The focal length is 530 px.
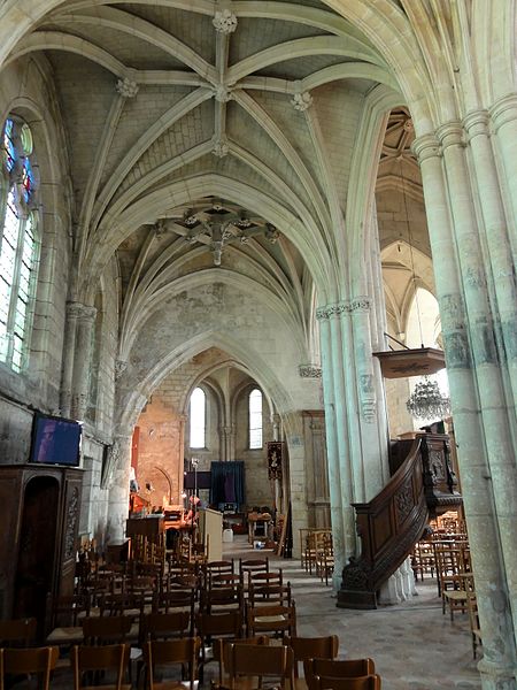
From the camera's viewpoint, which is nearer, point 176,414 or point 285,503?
point 285,503

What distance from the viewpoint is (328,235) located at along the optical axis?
12.1 metres

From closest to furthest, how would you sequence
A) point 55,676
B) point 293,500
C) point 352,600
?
point 55,676
point 352,600
point 293,500

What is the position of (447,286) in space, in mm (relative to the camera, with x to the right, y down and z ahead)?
(2114, -649, 5969)

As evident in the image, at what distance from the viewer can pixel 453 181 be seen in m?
6.18

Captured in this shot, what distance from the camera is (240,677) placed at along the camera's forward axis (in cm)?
439

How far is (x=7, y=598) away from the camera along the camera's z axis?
19.3ft

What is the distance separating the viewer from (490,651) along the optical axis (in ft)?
16.2

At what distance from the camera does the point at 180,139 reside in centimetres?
1264

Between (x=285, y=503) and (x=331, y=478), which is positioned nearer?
(x=331, y=478)

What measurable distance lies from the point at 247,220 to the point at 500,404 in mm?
12121

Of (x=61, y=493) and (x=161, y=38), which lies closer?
(x=61, y=493)

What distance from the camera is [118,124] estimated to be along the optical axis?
1173cm

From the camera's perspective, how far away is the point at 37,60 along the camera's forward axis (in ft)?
32.1

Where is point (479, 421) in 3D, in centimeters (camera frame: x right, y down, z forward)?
(229, 79, 554)

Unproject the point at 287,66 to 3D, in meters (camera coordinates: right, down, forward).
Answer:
(0.58, -5.56, 10.65)

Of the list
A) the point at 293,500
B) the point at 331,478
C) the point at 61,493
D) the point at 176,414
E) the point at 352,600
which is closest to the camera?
the point at 61,493

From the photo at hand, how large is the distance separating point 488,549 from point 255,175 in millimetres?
10937

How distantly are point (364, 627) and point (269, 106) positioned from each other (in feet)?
33.1

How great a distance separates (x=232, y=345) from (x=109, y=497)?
6708 millimetres

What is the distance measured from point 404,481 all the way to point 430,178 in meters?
5.25

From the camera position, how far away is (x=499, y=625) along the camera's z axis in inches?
195

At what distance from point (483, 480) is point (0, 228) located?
25.5 feet
